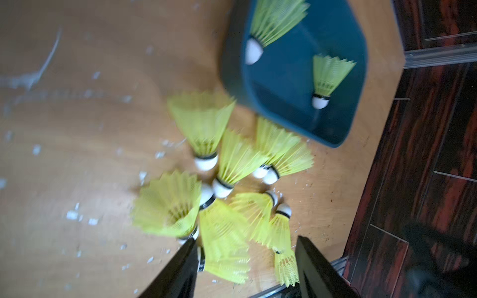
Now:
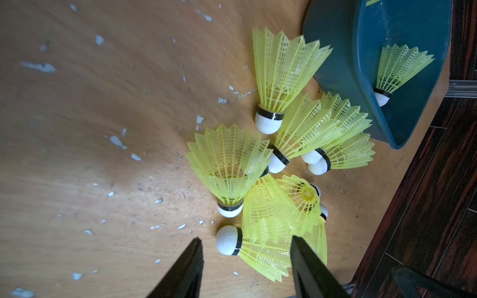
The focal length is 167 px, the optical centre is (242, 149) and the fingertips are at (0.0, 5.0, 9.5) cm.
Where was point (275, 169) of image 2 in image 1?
[223, 194]
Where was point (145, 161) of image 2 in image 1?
[101, 221]
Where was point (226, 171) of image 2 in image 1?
[178, 207]
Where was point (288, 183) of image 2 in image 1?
[242, 199]
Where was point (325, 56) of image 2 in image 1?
[231, 109]
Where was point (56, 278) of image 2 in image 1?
out of view
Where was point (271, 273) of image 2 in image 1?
[235, 278]
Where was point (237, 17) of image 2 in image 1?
[155, 89]
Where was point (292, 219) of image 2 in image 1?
[247, 230]
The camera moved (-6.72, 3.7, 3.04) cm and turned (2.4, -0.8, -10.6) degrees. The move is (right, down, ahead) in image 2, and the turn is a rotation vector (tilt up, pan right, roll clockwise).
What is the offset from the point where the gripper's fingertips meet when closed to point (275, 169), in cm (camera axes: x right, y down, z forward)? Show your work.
Same point in image 1: (223, 194)
Lens distortion: small
With the camera's turn undone = (223, 194) rotated by (-2.4, 0.8, 10.6) degrees = (216, 197)
Shift in x = 216 - 275 = -59 px
Pixels from centre = 216 - 242 = -26 px
Depth = (focal length * move right - pixels from centre * move ahead) / shift = (167 * (-6.72) - (-26) * 3.04) / (-59) = (-1122.24 - (-79.04)) / (-59) = -1043.2 / (-59) = 17.7 cm
Right of the camera: about 3.5 cm
Down from the camera: about 1.9 cm
Offset = (right, down, depth) - fingertips = (3.5, 1.9, 17.7) - (0.0, 5.0, 9.5) = (3.5, -3.1, 8.2) cm
Between the fingers? no
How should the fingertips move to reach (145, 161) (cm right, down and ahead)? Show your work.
Same point in image 1: (101, 221)
Lens distortion: small
With the camera's turn undone = (101, 221) rotated by (-2.4, 0.8, 10.6) degrees = (91, 201)
Shift in x = 91 - 145 = -54 px
Pixels from centre = 91 - 242 = -151 px
Depth = (focal length * move right - pixels from centre * move ahead) / shift = (167 * (-6.72) - (-151) * 3.04) / (-54) = (-1122.24 - (-459.04)) / (-54) = -663.2 / (-54) = 12.3 cm
Right of the camera = (x - centre x) * depth / focal length = (145 - 242) * 12.3 / 167 = -7.1 cm
Down from the camera = (y - centre y) * depth / focal length = (161 - 149) * 12.3 / 167 = 0.9 cm
Offset = (right, down, depth) - fingertips = (-7.1, 0.9, 12.3) - (0.0, 5.0, 9.5) = (-7.1, -4.1, 2.8) cm
Between the fingers? no
